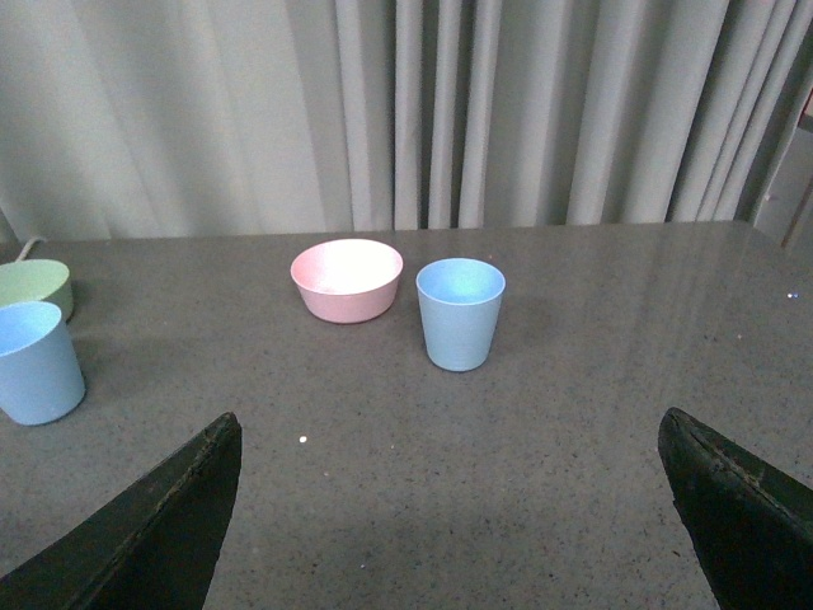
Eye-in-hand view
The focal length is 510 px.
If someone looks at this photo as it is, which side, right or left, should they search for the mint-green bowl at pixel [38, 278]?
Left.
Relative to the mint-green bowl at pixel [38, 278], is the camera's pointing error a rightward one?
Yes.
